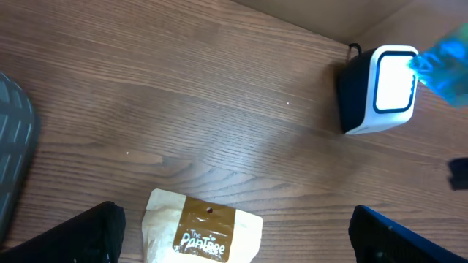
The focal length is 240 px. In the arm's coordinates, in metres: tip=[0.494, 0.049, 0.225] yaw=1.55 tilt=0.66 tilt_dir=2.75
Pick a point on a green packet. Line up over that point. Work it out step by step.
Green packet: pixel (444, 69)
Spot straight below the gripper: (186, 182)
Gap right in the image: about 0.252 m
Gap up in the image: about 0.125 m
Image right, in the arm's axes = (cos(yaw), sin(yaw)) = (cos(1.55), sin(1.55)) = (0.021, 1.000)
Image up, in the arm's axes = (-sin(yaw), cos(yaw)) = (-1.000, 0.021)
Move = gap right * image right + gap up * image up = 0.252 * (0.021, 1.000) + 0.125 * (-1.000, 0.021) = (-0.120, 0.255) m
New position = tip + move = (0.494, 0.049) + (-0.120, 0.255) = (0.374, 0.304) m
Length of the move = sqrt((-0.120)^2 + 0.255^2) = 0.282 m
Lined up before the move (within 0.02 m)? 0.282 >= 0.02, so no
